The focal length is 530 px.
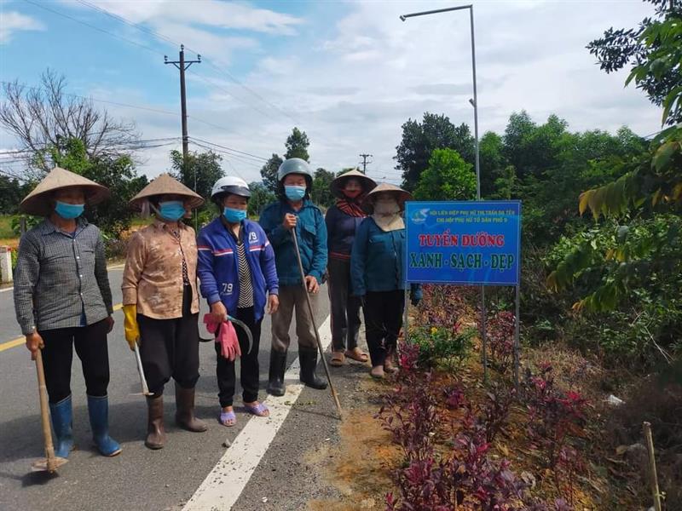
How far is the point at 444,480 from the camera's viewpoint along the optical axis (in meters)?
2.30

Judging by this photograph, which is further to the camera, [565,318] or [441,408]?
[565,318]

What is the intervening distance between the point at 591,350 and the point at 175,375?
4.30 metres

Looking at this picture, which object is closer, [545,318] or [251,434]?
[251,434]

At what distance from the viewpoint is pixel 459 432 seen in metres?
3.58

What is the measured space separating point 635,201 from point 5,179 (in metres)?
44.4

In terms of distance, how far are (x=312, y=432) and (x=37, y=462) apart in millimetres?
1734

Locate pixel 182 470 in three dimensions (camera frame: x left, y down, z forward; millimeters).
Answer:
(969, 1319, 3246)

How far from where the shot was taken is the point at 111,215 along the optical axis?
1828cm

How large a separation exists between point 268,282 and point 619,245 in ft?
8.16

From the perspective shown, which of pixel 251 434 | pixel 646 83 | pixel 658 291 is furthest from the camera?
pixel 646 83

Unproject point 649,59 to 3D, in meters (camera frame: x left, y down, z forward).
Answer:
(-1.25, -0.80, 2.15)

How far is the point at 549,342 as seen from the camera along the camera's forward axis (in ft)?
20.0

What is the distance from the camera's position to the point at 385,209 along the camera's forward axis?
4.93 meters

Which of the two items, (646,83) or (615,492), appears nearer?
(615,492)

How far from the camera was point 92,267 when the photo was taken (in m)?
3.43

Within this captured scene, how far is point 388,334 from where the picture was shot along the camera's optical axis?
4.91m

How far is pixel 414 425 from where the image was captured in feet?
10.6

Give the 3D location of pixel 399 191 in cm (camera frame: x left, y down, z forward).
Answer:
(-53, -59, 484)

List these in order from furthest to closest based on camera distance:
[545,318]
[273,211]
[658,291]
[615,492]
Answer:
[545,318], [658,291], [273,211], [615,492]

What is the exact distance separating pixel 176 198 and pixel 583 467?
123 inches

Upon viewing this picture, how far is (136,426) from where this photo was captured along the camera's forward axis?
12.9 feet

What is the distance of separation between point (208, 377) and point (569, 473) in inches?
132
